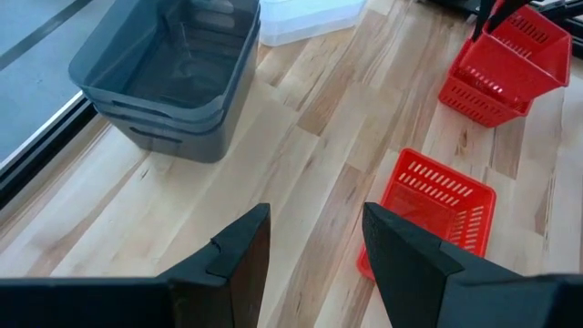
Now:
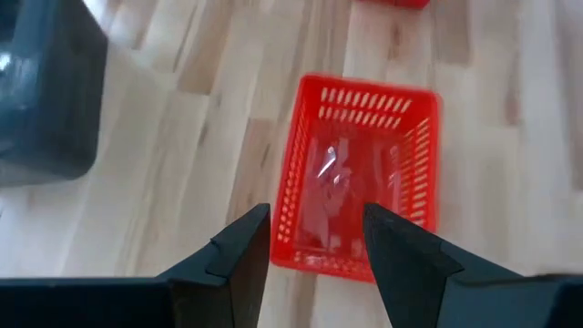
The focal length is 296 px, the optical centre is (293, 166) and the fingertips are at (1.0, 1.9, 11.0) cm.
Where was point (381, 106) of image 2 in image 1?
[449, 187]
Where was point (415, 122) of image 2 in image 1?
[470, 206]
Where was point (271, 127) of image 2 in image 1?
[360, 175]
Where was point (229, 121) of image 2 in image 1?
[329, 161]
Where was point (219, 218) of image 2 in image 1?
[306, 230]
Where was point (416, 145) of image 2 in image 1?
[469, 222]
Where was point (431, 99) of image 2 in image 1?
[489, 194]
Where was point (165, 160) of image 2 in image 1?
[275, 174]
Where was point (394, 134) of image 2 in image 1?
[451, 210]
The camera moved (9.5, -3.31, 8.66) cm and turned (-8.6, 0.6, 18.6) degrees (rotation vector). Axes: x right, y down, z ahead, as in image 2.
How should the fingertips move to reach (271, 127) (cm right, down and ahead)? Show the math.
Same point in image 1: (360, 175)
Lens distortion: small
Corrected for the turn = (360, 175) rotated by (8.6, -0.6, -18.6) degrees = (350, 110)
Parallax in x = 350 - 271 = 79 px
Pixels from centre = 350 - 293 = 57 px
Depth = (focal length * move right - pixels from centre * move ahead) / parallax = (296 * 9.5 - 57 * 8.66) / 79 = (2812 - 493.62) / 79 = 2318.38 / 79 = 29.3 cm
Right of the camera = (x - centre x) * depth / focal length = (271 - 293) * 29.3 / 296 = -2.2 cm
Down from the camera = (y - centre y) * depth / focal length = (127 - 166) * 29.3 / 296 = -3.9 cm
From the fingertips = (right, down, depth) - fingertips = (-2.2, -3.9, 29.3) - (1.0, 1.9, 11.0) = (-3.2, -5.8, 18.3) cm
Is that point where the fingertips would close? no
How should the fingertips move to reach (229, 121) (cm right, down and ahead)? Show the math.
Same point in image 1: (329, 161)
Lens distortion: small
Corrected for the turn = (329, 161) rotated by (8.6, -0.6, -18.6) degrees = (316, 106)
Parallax in x = 316 - 229 = 87 px
Pixels from centre = 316 - 293 = 23 px
Depth = (focal length * move right - pixels from centre * move ahead) / parallax = (296 * 9.5 - 23 * 8.66) / 87 = (2812 - 199.18) / 87 = 2612.82 / 87 = 30.0 cm
Right of the camera = (x - centre x) * depth / focal length = (229 - 293) * 30.0 / 296 = -6.5 cm
Down from the camera = (y - centre y) * depth / focal length = (121 - 166) * 30.0 / 296 = -4.6 cm
From the fingertips = (right, down, depth) - fingertips = (-6.5, -4.6, 30.0) - (1.0, 1.9, 11.0) = (-7.5, -6.5, 19.0) cm
Is that point where the fingertips would close? no
